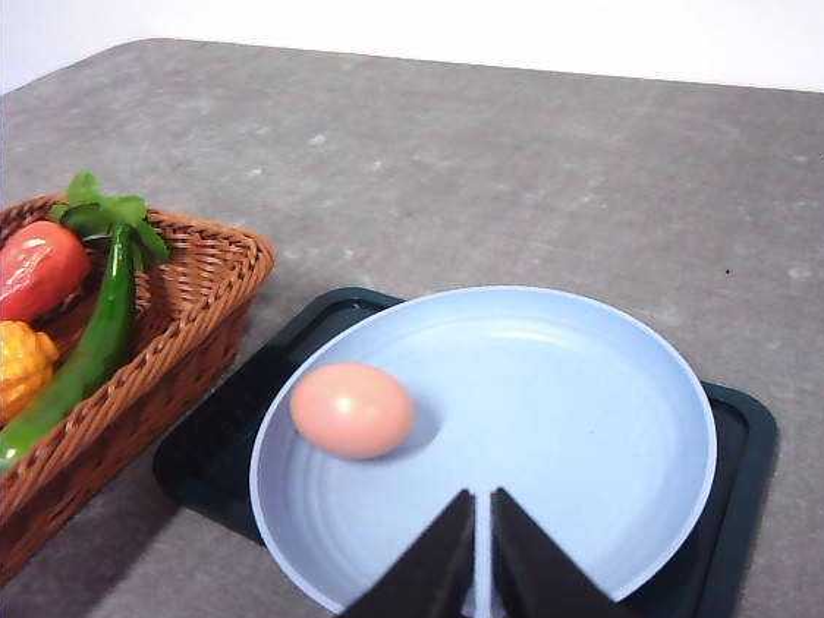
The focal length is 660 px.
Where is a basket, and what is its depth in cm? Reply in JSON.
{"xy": [120, 431], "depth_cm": 30.5}
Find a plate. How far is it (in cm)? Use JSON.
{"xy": [550, 396], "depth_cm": 32.9}
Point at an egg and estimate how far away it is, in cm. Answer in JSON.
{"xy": [352, 409], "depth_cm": 29.0}
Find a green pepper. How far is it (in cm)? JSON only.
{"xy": [101, 350], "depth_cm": 35.1}
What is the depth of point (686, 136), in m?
0.537
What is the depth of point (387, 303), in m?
0.398
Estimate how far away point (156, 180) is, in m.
0.555
